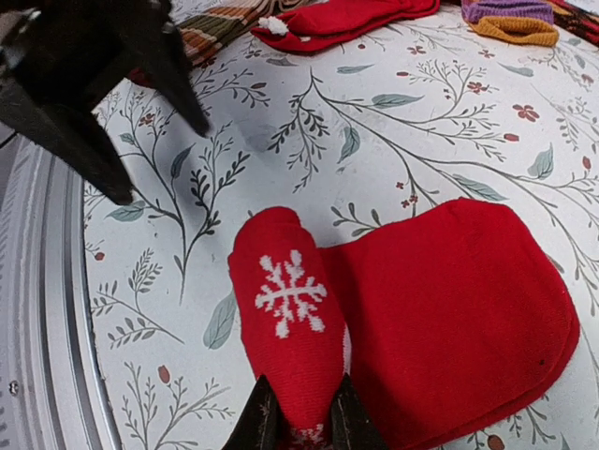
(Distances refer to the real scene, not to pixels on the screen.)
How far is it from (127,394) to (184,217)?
9.5 cm

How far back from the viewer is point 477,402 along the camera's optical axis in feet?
0.280

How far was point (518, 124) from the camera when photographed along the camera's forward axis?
0.484ft

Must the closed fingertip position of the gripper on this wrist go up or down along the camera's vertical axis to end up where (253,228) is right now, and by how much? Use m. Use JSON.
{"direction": "up", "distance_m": 0.051}

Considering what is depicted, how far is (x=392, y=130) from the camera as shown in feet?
0.533

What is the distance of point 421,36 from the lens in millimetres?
210

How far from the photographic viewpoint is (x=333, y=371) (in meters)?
0.076

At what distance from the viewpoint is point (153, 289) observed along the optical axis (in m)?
0.144

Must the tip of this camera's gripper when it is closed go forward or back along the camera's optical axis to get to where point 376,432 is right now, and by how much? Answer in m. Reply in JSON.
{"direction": "back", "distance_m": 0.034}

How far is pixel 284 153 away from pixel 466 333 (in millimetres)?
126

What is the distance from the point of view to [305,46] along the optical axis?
0.212 m

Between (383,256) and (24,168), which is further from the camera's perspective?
(24,168)

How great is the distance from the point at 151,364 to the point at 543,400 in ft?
0.537

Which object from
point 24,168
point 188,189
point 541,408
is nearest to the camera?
point 541,408

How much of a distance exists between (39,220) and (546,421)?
33.5 cm

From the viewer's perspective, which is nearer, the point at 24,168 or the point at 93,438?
the point at 93,438

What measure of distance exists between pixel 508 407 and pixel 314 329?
7.9 cm

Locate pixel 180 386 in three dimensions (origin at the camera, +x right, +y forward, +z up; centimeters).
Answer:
(-5.1, 11.6, -6.9)

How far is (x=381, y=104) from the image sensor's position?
175 millimetres

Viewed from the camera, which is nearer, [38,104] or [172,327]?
[38,104]

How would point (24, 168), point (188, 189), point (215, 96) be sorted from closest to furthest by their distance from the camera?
1. point (188, 189)
2. point (215, 96)
3. point (24, 168)

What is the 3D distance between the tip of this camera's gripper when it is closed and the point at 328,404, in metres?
0.024

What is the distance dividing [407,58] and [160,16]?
16.7 cm

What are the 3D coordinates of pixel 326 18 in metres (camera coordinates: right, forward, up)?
(0.020, 0.216, 0.161)

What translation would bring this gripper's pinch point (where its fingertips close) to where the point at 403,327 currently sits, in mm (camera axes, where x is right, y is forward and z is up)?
(35, 13, 15)

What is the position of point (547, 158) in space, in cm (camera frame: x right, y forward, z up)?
(13.2, 13.2, 3.4)

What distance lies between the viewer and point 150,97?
0.808 ft
